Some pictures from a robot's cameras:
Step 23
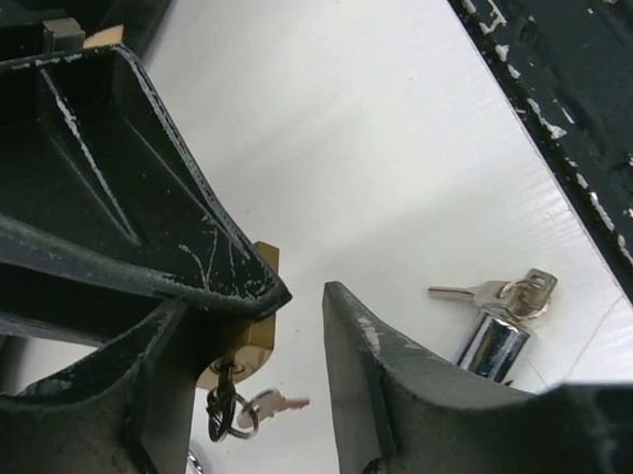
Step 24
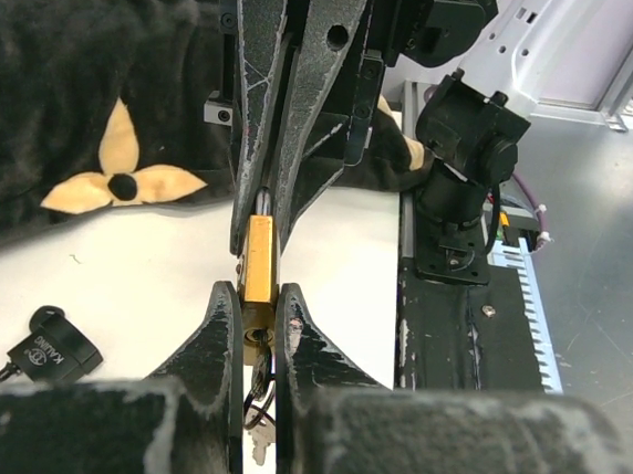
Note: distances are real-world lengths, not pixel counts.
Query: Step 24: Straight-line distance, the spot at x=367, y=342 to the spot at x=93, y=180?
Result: 30.5 cm
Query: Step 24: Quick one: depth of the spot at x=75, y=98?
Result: 40.6 cm
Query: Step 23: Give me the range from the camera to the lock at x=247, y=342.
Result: 11.4 cm
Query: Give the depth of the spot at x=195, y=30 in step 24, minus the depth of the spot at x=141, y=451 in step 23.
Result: 37.0 cm
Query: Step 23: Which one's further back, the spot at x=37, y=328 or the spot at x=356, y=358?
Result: the spot at x=37, y=328
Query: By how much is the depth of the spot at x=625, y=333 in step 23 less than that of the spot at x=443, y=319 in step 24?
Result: 24.1 cm
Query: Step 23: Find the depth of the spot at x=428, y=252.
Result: 24.4 cm
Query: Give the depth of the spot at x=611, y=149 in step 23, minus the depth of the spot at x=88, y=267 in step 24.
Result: -22.5 cm
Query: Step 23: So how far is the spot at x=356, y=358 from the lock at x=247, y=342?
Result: 3.3 cm
